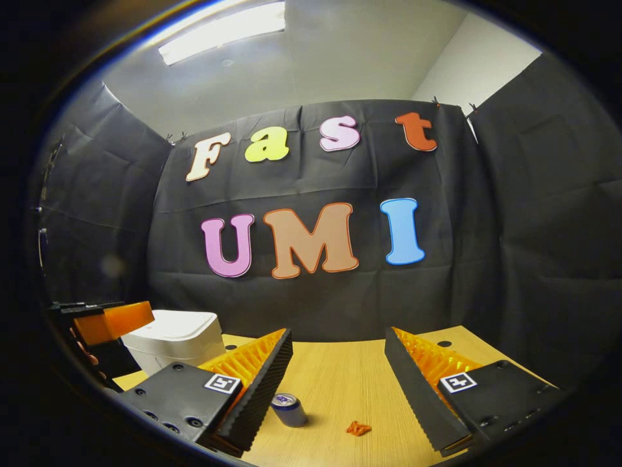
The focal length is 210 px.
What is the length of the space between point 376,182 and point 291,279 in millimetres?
579

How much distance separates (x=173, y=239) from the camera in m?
0.966

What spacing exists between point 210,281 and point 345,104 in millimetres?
1251

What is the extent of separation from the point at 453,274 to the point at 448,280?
35 millimetres

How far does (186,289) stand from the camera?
2.959 feet

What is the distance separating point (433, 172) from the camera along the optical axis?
82.9 cm

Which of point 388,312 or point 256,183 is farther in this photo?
point 256,183

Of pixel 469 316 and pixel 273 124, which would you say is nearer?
pixel 469 316

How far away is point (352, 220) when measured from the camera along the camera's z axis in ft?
2.765

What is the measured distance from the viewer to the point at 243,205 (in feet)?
3.088

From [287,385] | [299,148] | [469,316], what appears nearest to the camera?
[287,385]

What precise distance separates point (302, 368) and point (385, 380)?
0.935 feet

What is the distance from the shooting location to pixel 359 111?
0.962 metres

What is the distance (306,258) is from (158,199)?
3.353 ft

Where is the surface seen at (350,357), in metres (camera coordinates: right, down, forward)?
(0.131, 0.502, 0.635)

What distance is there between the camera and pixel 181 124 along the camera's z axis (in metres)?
1.381

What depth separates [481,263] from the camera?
0.714 m

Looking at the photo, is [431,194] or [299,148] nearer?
[431,194]

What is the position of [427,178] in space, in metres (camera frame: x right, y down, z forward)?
(0.513, -0.295, 0.829)

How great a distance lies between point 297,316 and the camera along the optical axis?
82.2 centimetres

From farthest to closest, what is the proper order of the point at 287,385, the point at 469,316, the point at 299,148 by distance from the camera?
the point at 299,148 → the point at 469,316 → the point at 287,385

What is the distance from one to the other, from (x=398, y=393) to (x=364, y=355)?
27.3 cm

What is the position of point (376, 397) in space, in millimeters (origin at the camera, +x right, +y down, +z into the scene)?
(155, 476, 369)
